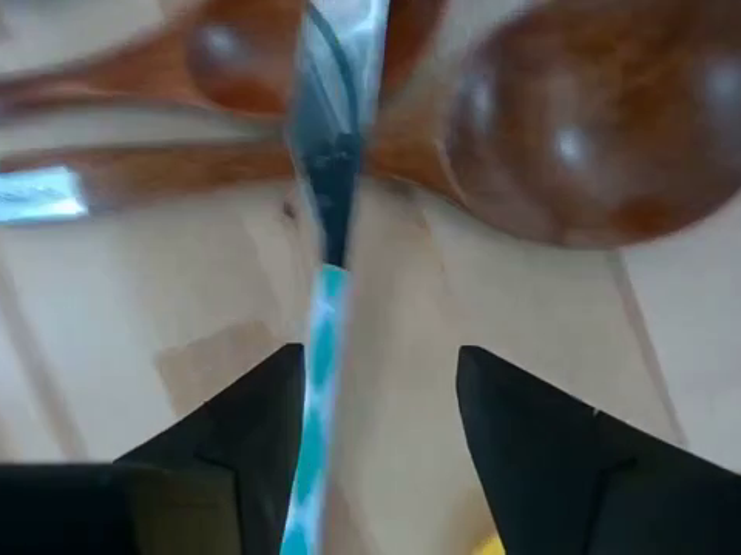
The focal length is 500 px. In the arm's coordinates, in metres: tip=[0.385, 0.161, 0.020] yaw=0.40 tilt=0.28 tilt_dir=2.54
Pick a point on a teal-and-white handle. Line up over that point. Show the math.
Teal-and-white handle: pixel (321, 330)
Spot straight below the gripper: (390, 335)
Offset right in the image ≈ -0.017 m
Offset up in the image ≈ 0.003 m
Image right, in the arm's axes = (cos(yaw), sin(yaw)) = (cos(0.40), sin(0.40)) = (0.921, 0.389)
Image up, in the arm's axes = (-sin(yaw), cos(yaw)) = (-0.389, 0.921)
Move = offset right * image right + offset up * image up = -0.017 * (0.921, 0.389) + 0.003 * (-0.389, 0.921) = (-0.017, -0.004) m
Target = tip + move = (0.385, 0.161) + (-0.017, -0.004) = (0.368, 0.157) m
Length of the move = sqrt((-0.017)^2 + (-0.004)^2) = 0.017 m
Lined up already (within 0.02 m)? 0.017 < 0.02, so yes
